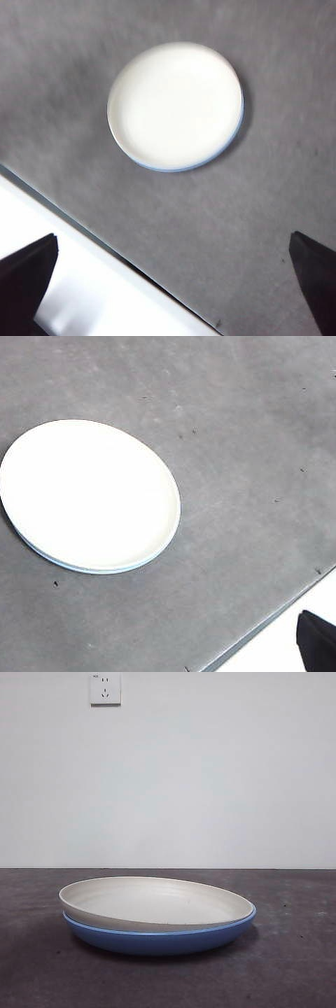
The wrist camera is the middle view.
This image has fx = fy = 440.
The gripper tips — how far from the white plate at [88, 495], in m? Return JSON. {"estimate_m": 0.391}
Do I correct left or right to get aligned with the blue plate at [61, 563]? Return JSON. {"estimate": "left"}
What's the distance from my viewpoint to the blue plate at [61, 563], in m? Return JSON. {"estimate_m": 0.455}
